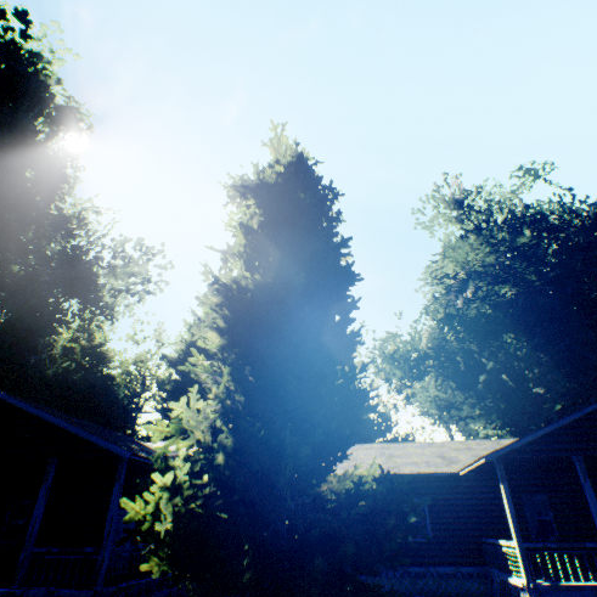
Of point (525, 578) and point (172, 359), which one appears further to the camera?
point (172, 359)

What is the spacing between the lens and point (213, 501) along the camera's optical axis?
7.20 metres

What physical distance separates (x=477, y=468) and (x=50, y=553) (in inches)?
697

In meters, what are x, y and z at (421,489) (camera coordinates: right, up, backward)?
(5.51, -8.55, -17.64)

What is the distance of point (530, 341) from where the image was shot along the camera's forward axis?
27513 mm

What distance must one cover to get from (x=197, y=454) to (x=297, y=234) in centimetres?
580

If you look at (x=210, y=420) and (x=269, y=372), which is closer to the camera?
(x=210, y=420)

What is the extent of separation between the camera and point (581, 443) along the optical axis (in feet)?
43.2

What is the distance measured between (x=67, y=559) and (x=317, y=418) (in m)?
14.6

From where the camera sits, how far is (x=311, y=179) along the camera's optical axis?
1106cm

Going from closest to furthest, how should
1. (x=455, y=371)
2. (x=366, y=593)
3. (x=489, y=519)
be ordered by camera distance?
(x=366, y=593) < (x=489, y=519) < (x=455, y=371)

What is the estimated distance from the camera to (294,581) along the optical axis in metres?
6.89

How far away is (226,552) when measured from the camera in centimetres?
709

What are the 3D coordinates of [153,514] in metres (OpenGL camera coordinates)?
(-2.65, -3.97, -7.22)

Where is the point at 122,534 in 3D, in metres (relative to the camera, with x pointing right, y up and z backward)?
(-7.15, -9.56, -15.98)

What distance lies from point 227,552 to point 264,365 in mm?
3653

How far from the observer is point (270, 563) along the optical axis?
244 inches

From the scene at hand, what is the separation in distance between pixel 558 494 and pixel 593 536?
1736 millimetres

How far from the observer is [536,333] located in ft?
89.1

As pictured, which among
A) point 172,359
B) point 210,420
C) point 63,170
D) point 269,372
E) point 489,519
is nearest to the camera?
point 210,420

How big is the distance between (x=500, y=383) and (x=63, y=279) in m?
34.9

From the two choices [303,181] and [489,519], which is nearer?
[303,181]

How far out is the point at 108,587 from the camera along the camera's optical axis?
11230mm
